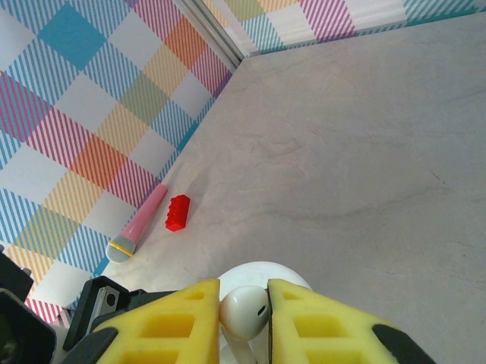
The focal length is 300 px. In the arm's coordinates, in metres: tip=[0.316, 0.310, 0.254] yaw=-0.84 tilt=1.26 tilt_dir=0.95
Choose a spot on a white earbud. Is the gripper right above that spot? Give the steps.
White earbud: at (244, 309)
Where the gripper would land: (244, 295)
Gap right in the picture ≈ 0.005 m
Gap up in the picture ≈ -0.007 m
Picture right, in the arm's axes = (cos(yaw), sin(yaw)) = (cos(-0.84), sin(-0.84)) = (0.667, -0.745)
Picture up, in the arm's axes = (-sin(yaw), cos(yaw)) = (0.745, 0.667)
Move = gap right × picture right + gap up × picture up = 0.005 × (0.667, -0.745) + (-0.007) × (0.745, 0.667) = (-0.002, -0.008) m
New position = tip + move = (0.316, 0.310) + (-0.002, -0.008) = (0.314, 0.302) m
Distance to move = √((-0.002)² + (-0.008)²) = 0.008 m
Lined up (within 0.02 m)? 0.008 < 0.02, so yes
